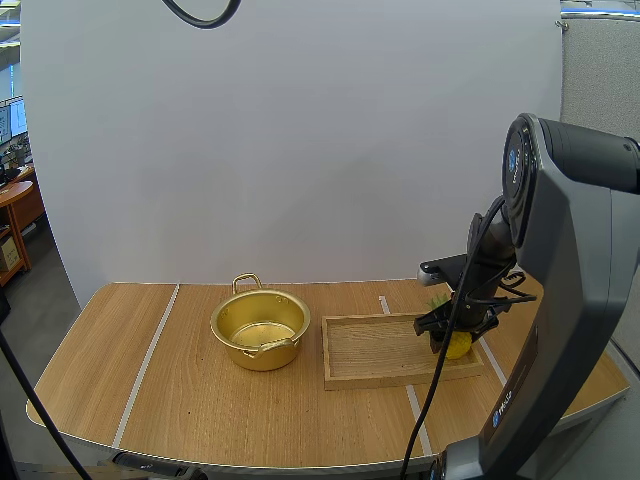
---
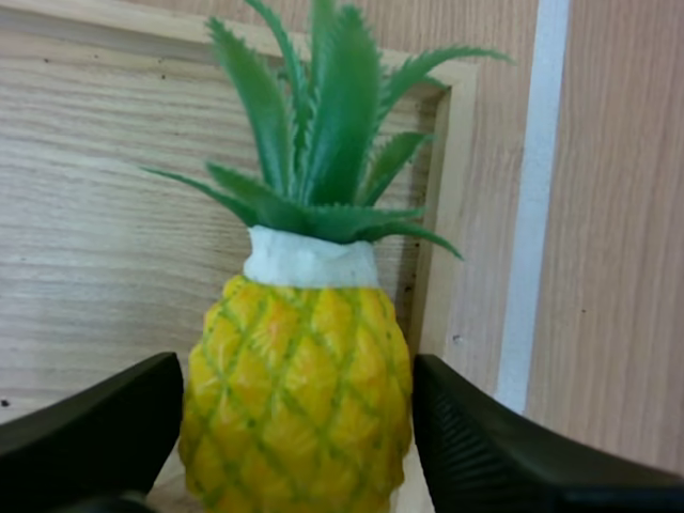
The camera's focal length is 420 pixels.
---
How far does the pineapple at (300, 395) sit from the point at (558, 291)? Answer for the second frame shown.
Around 115 mm.
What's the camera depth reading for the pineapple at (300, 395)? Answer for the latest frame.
Around 82 mm.
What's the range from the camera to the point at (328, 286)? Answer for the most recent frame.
Around 90 mm.
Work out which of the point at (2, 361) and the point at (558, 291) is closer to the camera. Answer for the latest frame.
The point at (2, 361).
